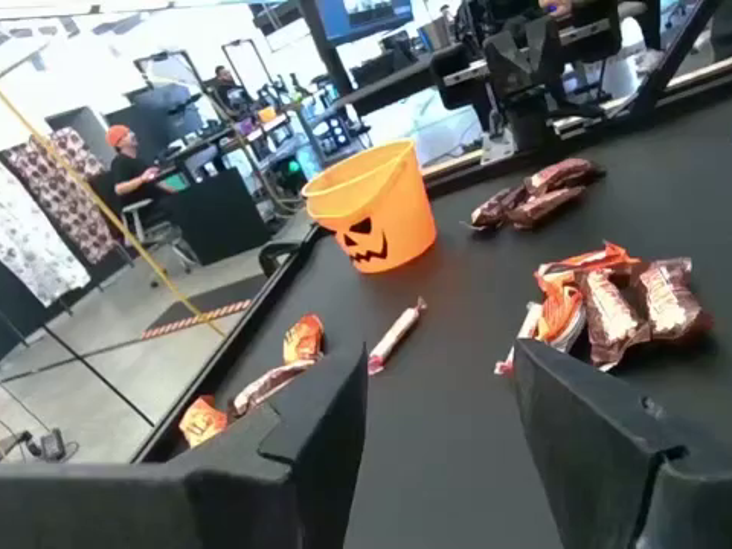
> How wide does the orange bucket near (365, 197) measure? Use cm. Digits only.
12.0
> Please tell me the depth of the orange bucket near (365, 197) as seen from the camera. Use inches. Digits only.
21.0
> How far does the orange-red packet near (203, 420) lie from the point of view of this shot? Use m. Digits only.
0.422
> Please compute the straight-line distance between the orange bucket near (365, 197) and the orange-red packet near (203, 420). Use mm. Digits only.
270
